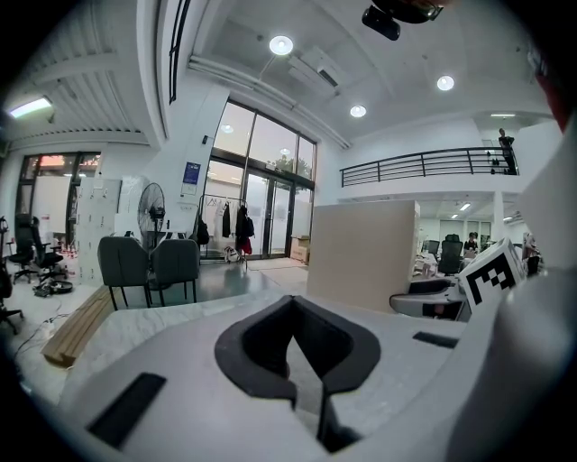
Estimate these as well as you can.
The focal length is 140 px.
Please estimate how far the spot at pixel <392, 152> lies from the spot at pixel <204, 290>.
Options: 9.89 m | 15.24 m | 6.42 m | 23.47 m
Answer: 6.42 m
Is the spot at pixel <216, 163> set back farther from the camera than the spot at pixel <392, 152>?
Options: Yes | No
Answer: No
What's the length of the vector from the spot at pixel <209, 179> to the spot at pixel <216, 163>?
Options: 0.43 m | 1.76 m | 0.87 m
Answer: 0.43 m
Is the spot at pixel <227, 264> further away from the camera than the spot at pixel <280, 134>?
Options: Yes | No
Answer: No
How far is the spot at pixel <403, 181> from me, looking through this camera?
Options: 2.02 m | 3.49 m
Answer: 3.49 m
what is distance of the spot at pixel <209, 179> to the camera
Options: 2.81 m | 1.68 m
Answer: 2.81 m
How far back from the lens is the spot at pixel <204, 290>?
Options: 2.77 m | 1.73 m
Answer: 1.73 m
Measure the straight-line distance from the spot at pixel <403, 181> to the spot at pixel <227, 264>.
Options: 11.69 m | 5.63 m
Answer: 5.63 m
